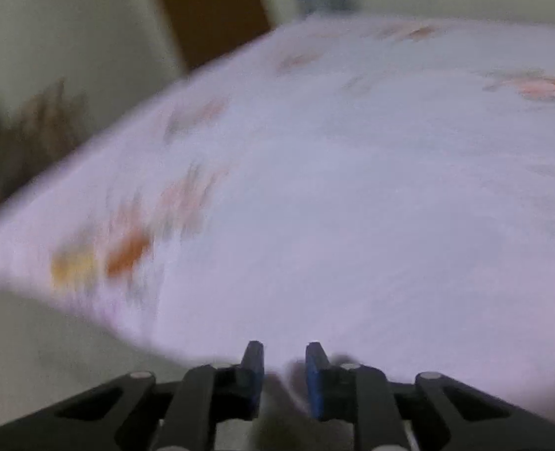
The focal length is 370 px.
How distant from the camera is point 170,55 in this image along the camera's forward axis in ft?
7.330

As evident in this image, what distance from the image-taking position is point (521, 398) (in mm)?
127

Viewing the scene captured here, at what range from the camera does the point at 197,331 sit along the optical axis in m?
0.227

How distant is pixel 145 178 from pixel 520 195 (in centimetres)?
42.6

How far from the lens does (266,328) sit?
0.700ft

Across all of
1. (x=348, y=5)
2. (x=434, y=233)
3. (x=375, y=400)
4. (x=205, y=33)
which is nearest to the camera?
(x=375, y=400)

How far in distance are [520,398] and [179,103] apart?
715 mm

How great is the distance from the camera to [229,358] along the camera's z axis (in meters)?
0.202

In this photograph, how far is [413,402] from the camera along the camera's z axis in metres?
0.081

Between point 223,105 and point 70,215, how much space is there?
30.5 cm

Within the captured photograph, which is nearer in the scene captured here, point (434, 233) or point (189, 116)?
point (434, 233)

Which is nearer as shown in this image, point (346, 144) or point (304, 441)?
point (304, 441)

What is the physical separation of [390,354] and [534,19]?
1.502m

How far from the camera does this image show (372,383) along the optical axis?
8.8 centimetres

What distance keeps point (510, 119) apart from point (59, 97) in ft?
6.872

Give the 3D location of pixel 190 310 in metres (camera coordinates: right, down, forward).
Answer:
(-0.060, 0.058, 0.246)

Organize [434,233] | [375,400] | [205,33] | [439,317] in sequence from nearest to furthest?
1. [375,400]
2. [439,317]
3. [434,233]
4. [205,33]

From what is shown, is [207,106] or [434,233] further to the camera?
[207,106]

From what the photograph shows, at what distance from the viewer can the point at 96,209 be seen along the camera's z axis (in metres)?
0.442

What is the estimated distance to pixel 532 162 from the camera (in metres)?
0.260

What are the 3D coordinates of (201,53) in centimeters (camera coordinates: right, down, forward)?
(-47.5, -108.5, 211.0)

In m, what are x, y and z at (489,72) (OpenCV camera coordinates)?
(0.304, -0.232, 0.442)

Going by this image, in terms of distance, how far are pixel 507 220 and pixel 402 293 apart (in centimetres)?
10.0
